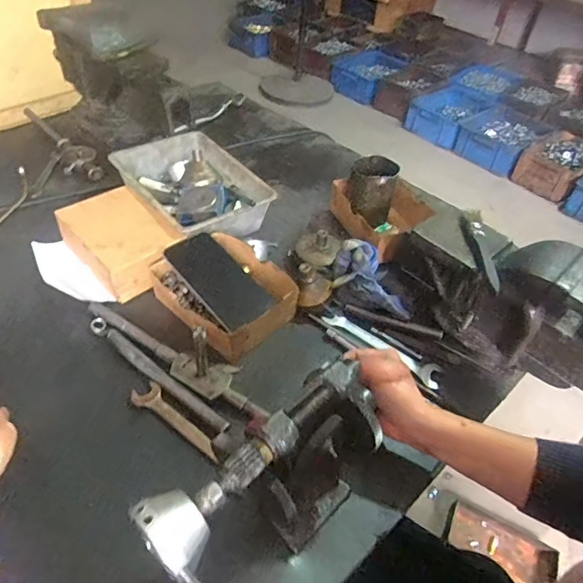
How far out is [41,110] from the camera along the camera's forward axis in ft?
6.533

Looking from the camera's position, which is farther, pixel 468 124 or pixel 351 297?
pixel 468 124

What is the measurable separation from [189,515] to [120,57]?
87.1 cm

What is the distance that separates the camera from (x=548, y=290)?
0.517 metres

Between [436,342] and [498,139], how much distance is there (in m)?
2.156

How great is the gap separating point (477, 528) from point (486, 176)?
2020 millimetres

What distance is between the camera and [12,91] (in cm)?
187.9

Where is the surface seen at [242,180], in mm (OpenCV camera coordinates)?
(-84, -189, 778)

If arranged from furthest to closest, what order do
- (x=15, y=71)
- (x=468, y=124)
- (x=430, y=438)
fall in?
(x=468, y=124), (x=15, y=71), (x=430, y=438)

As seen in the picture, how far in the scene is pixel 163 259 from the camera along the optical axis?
0.627 meters

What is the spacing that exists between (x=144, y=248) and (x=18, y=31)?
1.743m

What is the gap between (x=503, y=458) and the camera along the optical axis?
1.475 feet

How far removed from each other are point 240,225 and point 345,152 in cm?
34.5

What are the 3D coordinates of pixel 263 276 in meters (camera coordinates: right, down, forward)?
(-0.041, -0.021, 0.662)

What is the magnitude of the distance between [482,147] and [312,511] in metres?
2.397

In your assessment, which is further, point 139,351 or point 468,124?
point 468,124

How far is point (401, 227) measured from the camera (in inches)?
31.85

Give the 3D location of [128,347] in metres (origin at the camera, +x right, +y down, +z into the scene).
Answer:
(-0.202, 0.070, 0.568)

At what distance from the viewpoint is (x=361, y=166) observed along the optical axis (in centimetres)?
75.8

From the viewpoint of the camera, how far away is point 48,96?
1.963 metres

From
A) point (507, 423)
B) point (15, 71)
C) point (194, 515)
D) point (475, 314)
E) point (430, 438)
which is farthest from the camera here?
point (15, 71)

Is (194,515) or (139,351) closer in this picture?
(194,515)

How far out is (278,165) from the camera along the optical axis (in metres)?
0.941
